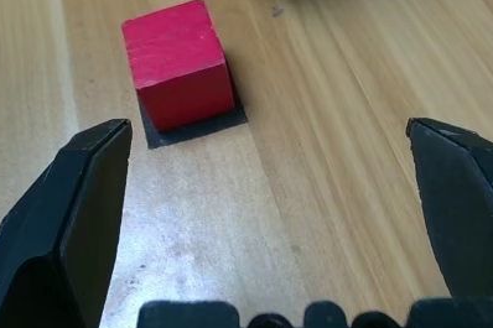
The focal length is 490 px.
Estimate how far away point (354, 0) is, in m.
0.260
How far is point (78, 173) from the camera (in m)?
0.096
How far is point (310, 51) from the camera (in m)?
0.245
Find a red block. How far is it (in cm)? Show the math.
Pixel: (174, 50)
Edges: (161, 10), (194, 120)
Apparent size = √((194 - 161)² + (120 - 10)²) = 115 px
Physical size ≈ 5.2 cm
Distance from the camera = focal length · physical size / apparent size = 490 · 5.2 / 115 = 22.2 cm
